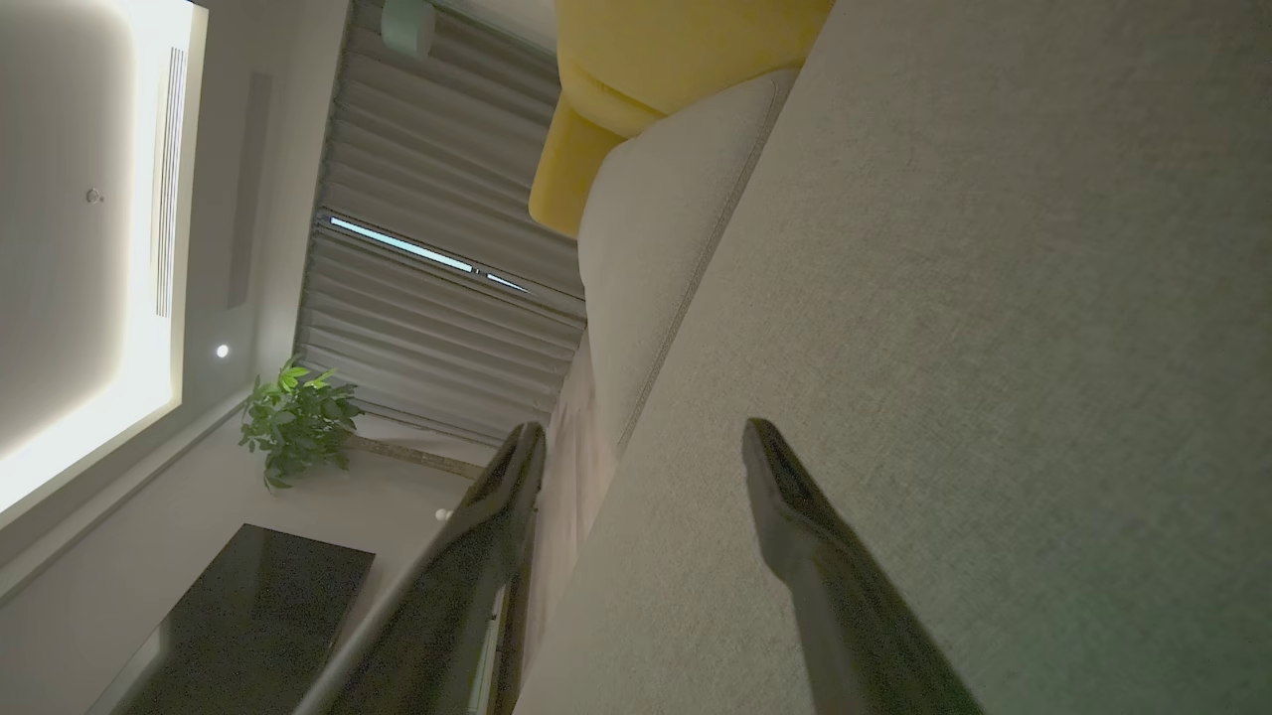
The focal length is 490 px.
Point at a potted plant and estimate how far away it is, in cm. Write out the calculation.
Position in the image: (299, 423)
Endpoints: (253, 452), (354, 390)
Size in the image = sqrt((354 - 253)**2 + (452 - 390)**2) = 119 px
Actual size ~ 76.4 cm
Depth = focal length * actual size / size in the image = 490 * 76.4 / 119 = 314.6 cm
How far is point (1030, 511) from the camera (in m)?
0.126
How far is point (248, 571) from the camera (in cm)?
240.4
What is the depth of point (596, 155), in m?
2.549
